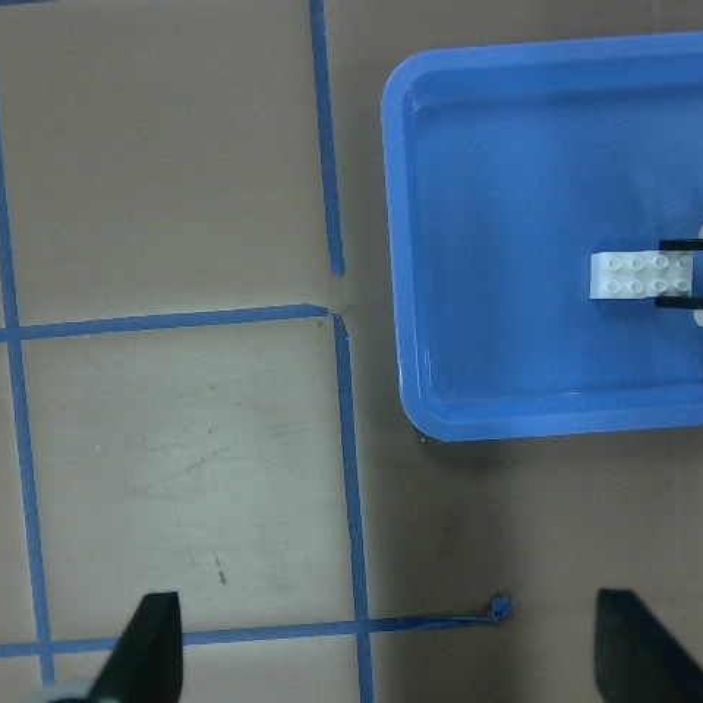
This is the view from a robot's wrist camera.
> The blue tray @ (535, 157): offset from the fingertips, in the hand frame, in cm? Return JSON. Use signs: + is right and up and forward.
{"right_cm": 12.9, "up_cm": 16.4, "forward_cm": 34.7}
